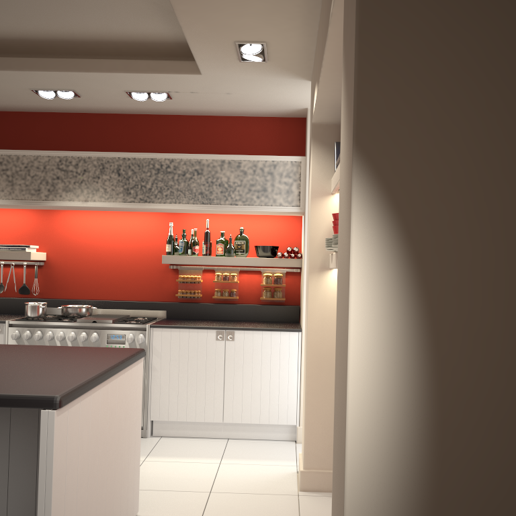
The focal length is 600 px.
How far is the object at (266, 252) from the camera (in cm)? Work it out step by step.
Endpoints: (255, 248), (278, 249)
True size ≈ 23.6 cm
Apparent size = √((278 − 255)² + (249 − 248)²) = 23 px
Distance = focal length × true size ÷ apparent size = 600 × 23.6 ÷ 23 = 615.7 cm
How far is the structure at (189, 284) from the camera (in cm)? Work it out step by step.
Endpoints: (189, 266), (189, 299)
True size ≈ 33.9 cm
Apparent size = 299 − 266 = 33 px
Distance = focal length × true size ÷ apparent size = 600 × 33.9 ÷ 33 = 616.4 cm
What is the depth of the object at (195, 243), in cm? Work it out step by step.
Endpoints: (195, 228), (195, 255)
True size ≈ 27.6 cm
Apparent size = 255 − 228 = 27 px
Distance = focal length × true size ÷ apparent size = 600 × 27.6 ÷ 27 = 613.3 cm
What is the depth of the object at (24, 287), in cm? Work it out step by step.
Endpoints: (23, 264), (28, 294)
True size ≈ 32.1 cm
Apparent size = √((28 − 23)² + (294 − 264)²) = 30 px
Distance = focal length × true size ÷ apparent size = 600 × 32.1 ÷ 30 = 642.0 cm
